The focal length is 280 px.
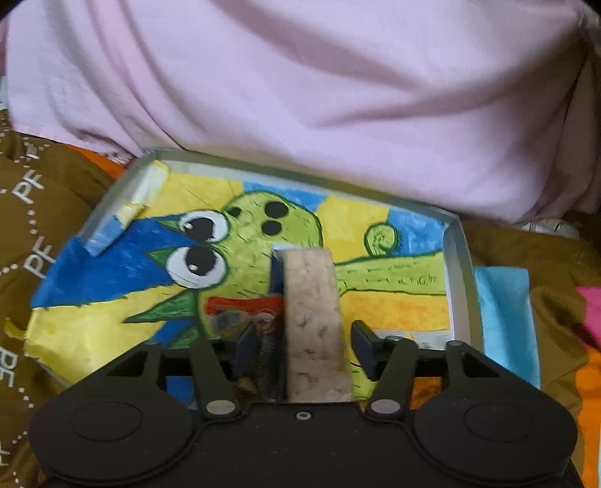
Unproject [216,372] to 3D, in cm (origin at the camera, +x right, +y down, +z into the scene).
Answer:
(-2.6, 3.3, 7.5)

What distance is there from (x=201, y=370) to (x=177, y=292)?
0.522ft

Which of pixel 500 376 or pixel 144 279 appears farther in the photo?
pixel 144 279

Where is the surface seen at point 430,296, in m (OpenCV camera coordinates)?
(0.118, 0.035, 0.244)

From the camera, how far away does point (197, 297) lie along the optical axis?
0.708ft

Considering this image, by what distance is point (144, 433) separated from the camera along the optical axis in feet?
0.148

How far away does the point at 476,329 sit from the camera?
197mm

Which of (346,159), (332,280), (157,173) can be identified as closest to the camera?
(332,280)

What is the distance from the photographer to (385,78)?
0.206 meters

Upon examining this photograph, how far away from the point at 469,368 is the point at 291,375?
0.332 ft

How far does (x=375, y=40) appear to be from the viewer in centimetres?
18.6

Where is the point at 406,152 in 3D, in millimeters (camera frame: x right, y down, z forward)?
(99, -103, 245)

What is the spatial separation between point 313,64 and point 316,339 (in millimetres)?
228

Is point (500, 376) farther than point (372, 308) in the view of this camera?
No

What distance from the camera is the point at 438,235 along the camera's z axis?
10.92 inches

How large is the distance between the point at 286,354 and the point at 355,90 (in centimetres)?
22.4

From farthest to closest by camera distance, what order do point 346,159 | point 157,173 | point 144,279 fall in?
point 157,173
point 346,159
point 144,279

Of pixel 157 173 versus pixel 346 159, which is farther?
pixel 157 173

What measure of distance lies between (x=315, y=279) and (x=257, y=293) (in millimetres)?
58

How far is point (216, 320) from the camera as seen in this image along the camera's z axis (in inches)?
7.44

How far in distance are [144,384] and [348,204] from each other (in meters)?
0.254

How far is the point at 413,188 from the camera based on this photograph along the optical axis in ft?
0.839

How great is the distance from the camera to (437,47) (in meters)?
0.184
